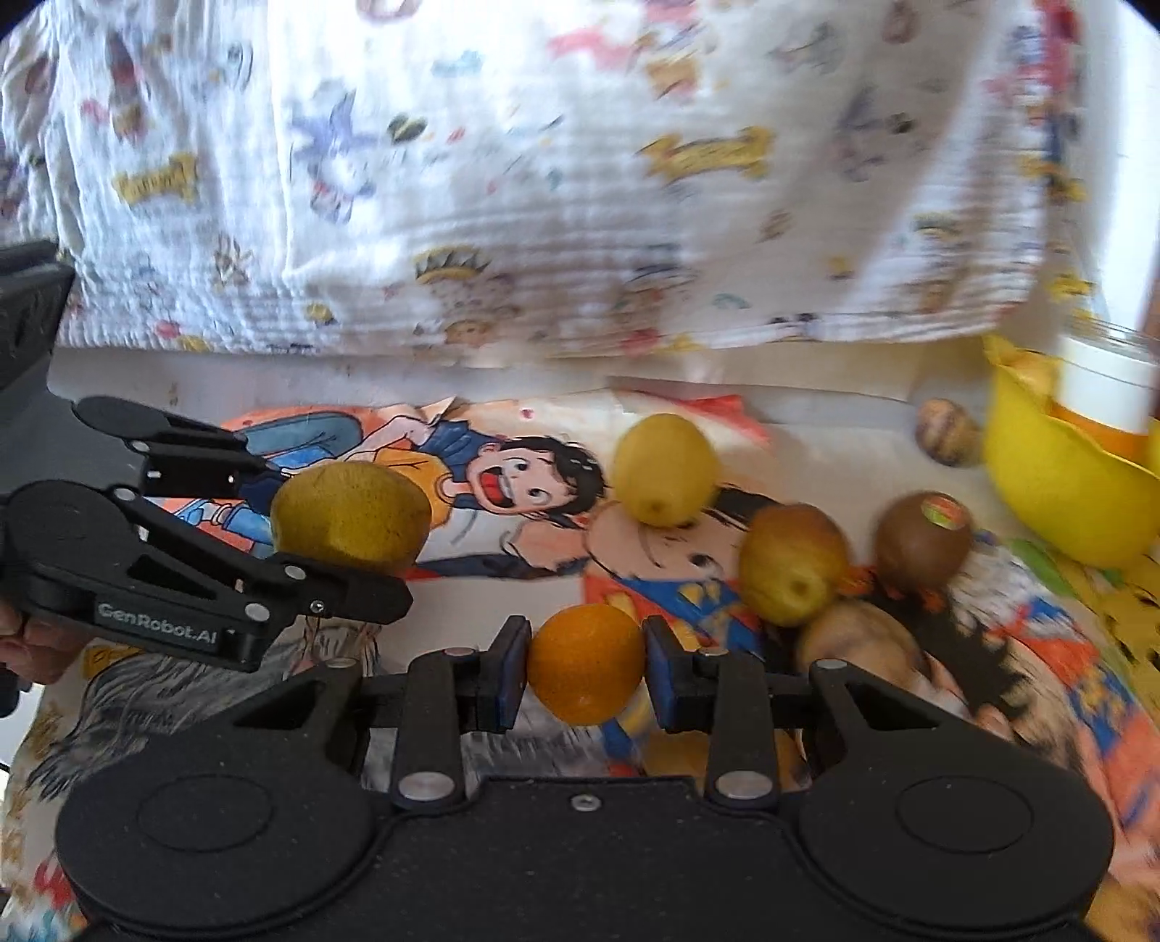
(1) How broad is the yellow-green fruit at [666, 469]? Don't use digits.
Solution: five centimetres
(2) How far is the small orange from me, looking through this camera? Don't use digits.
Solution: thirteen centimetres
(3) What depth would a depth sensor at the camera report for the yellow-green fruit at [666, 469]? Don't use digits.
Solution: twenty-five centimetres
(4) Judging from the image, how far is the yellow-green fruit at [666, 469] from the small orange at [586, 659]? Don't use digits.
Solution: fourteen centimetres
